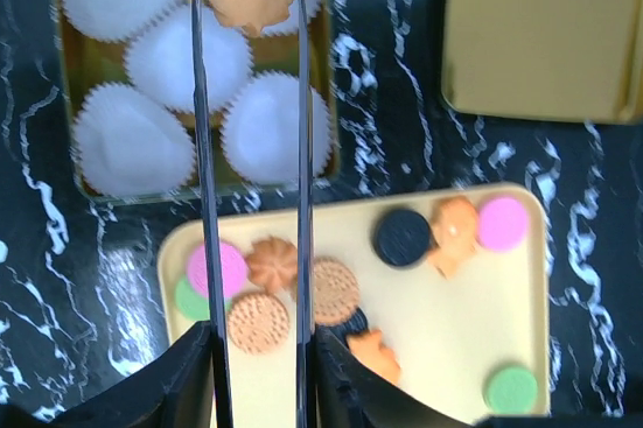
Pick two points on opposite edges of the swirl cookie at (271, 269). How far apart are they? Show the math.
Physical size ~ 4.2 cm
Endpoints: (271, 237), (271, 292)
Size in pixels = 292 - 237 = 55 px
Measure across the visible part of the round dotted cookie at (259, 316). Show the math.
Physical size ~ 4.8 cm
Endpoints: (259, 292), (259, 353)
Size in pixels = 353 - 292 = 61 px
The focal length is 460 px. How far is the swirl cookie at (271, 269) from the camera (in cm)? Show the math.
Distance from the camera = focal length * physical size / size in pixels = 460 * 4.2 / 55 = 35.1 cm
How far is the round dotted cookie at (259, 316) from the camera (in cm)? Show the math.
Distance from the camera = focal length * physical size / size in pixels = 460 * 4.8 / 61 = 36.2 cm
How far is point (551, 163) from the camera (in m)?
0.368
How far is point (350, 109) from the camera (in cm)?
34.5
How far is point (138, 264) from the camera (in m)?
0.345
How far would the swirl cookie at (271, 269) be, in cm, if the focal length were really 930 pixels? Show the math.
Distance from the camera = focal length * physical size / size in pixels = 930 * 4.2 / 55 = 71.0 cm
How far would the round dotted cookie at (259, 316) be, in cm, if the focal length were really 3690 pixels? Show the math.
Distance from the camera = focal length * physical size / size in pixels = 3690 * 4.8 / 61 = 290.4 cm
